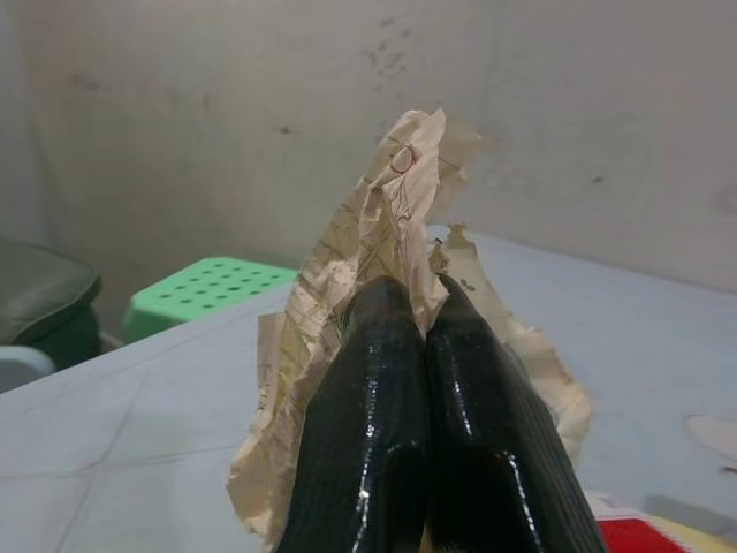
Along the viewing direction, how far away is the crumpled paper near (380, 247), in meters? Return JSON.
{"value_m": 0.109}
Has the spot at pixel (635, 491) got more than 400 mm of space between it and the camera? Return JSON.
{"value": false}
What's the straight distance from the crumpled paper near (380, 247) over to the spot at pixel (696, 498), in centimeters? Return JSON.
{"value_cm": 27.4}
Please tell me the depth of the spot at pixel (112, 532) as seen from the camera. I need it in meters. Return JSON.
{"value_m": 0.203}
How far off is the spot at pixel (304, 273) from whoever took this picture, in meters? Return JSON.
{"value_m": 0.148}
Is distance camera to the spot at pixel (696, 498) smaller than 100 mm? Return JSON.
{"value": false}
